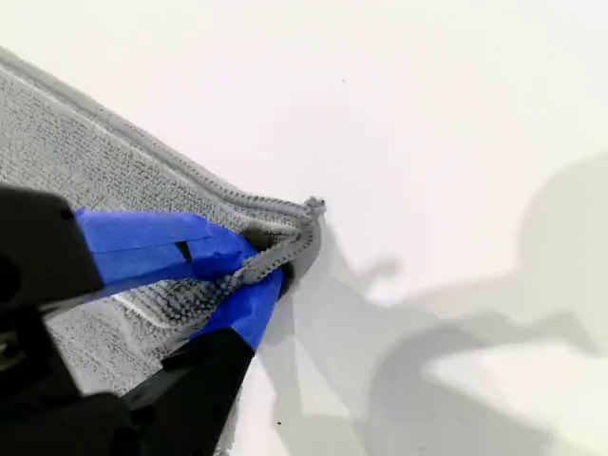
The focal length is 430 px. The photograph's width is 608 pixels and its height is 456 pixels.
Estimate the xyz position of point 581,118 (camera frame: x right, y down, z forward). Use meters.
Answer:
(0.068, -0.027, 0.107)

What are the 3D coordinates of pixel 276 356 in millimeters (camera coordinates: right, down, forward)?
(-12, 52, 171)

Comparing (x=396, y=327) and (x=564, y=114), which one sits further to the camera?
(x=396, y=327)

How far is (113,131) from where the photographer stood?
168mm

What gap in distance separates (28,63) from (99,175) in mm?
68

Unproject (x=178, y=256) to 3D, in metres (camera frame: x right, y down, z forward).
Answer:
(-0.030, 0.007, 0.100)

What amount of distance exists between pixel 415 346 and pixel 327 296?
3.4cm

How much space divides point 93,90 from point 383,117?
12.8cm

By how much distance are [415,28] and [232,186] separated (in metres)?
0.080

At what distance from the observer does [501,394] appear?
0.136 m

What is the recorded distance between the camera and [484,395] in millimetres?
138

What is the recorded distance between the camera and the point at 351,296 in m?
0.151

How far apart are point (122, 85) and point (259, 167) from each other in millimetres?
72

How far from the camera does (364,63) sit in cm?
12.8

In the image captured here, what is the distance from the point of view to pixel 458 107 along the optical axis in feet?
0.392

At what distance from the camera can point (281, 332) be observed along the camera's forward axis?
0.549ft

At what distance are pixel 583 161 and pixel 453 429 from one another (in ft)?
0.311

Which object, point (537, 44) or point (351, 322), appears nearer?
point (537, 44)

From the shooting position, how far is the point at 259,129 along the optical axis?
0.151 meters

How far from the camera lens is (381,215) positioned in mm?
138

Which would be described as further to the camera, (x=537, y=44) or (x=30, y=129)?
(x=30, y=129)
